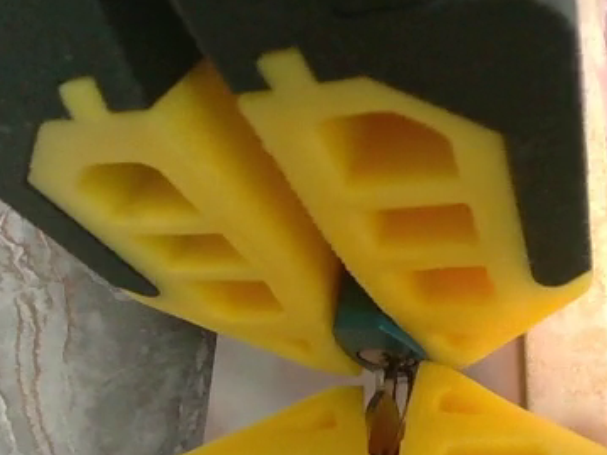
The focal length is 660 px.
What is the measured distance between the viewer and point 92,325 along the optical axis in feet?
0.57

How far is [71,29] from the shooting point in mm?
48

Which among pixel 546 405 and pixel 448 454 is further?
pixel 546 405

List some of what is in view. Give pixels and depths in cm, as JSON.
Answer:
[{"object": "small brass-coloured key", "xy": [384, 442], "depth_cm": 8.1}, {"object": "tiny blue padlock", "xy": [376, 340], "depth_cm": 8.2}]

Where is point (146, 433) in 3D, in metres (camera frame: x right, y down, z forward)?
(-0.039, 0.051, 0.176)

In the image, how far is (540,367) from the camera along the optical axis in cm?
9.7

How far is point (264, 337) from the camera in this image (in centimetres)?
8.7

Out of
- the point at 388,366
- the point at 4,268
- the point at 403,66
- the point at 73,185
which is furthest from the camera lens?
the point at 4,268

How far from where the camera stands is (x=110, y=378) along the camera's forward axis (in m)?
0.17

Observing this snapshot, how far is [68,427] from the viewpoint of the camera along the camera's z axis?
165 millimetres

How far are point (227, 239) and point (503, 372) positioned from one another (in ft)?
0.17

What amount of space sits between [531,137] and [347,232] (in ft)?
0.07

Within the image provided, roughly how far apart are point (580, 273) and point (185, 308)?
0.151 ft

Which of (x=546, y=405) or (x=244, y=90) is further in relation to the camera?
(x=546, y=405)

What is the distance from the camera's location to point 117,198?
0.222ft

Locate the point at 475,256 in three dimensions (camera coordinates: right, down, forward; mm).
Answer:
(16, 3, 62)

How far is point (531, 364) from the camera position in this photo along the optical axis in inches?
3.85

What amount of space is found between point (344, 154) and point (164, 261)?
0.03 meters
